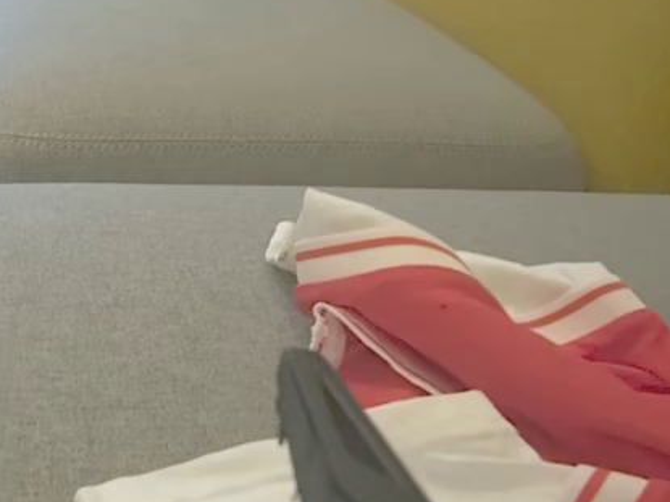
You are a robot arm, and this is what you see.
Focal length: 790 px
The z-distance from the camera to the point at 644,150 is 773 mm.
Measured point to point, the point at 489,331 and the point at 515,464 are 51 mm apart.
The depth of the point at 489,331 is 287 mm.
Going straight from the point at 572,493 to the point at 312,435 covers 172 mm.
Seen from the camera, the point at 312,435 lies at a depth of 94 mm.
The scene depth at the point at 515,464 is 250 mm.
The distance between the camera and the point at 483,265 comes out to 318 mm.
